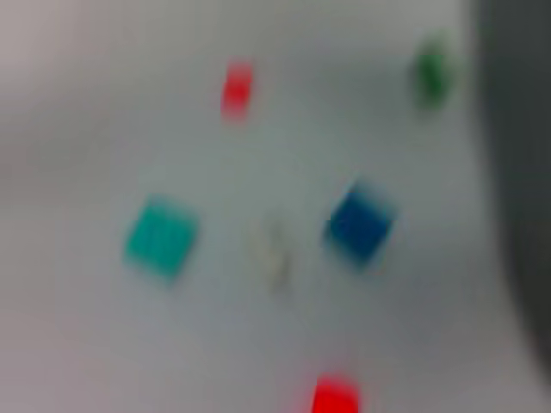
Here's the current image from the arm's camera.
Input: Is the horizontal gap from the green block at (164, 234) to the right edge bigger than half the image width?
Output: Yes
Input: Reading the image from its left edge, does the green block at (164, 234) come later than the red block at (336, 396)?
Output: No
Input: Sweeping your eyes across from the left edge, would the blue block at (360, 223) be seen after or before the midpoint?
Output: After
